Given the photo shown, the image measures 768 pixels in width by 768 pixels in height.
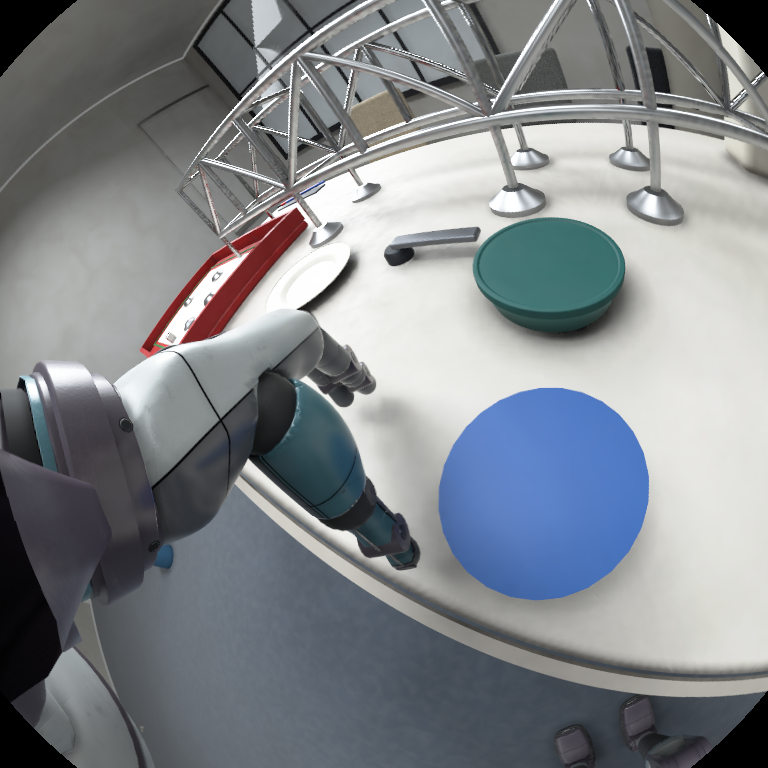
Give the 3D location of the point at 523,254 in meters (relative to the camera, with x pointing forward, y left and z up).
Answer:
(0.250, -0.137, 0.127)

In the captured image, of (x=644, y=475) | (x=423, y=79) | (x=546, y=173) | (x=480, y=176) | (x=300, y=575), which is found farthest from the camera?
(x=423, y=79)

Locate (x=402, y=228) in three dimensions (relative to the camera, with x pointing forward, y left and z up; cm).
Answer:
(46.6, -3.2, 27.1)

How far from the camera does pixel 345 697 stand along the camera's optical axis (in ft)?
2.022

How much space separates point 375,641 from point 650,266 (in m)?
1.155

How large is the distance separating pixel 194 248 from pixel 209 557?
2.772 m

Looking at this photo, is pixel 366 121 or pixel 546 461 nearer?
pixel 546 461

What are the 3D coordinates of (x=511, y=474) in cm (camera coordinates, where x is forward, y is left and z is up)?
(12.1, -5.7, -4.1)

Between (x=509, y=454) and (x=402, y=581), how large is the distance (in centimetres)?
13.6

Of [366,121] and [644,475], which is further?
[366,121]

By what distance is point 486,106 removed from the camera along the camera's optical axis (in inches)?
9.42

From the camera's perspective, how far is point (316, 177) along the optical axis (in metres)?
0.456

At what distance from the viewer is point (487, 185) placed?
43.3cm

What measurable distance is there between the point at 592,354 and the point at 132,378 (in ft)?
0.928

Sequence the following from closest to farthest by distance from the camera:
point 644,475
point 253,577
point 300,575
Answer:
point 644,475 → point 300,575 → point 253,577

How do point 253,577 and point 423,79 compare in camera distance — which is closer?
point 253,577

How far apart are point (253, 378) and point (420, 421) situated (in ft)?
0.603

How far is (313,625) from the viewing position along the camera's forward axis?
83.6 cm

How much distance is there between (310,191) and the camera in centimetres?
108.2

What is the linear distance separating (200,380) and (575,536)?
0.477ft

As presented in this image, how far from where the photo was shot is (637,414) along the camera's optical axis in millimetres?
162

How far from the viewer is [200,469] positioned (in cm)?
6.2

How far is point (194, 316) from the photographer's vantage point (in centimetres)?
75.6
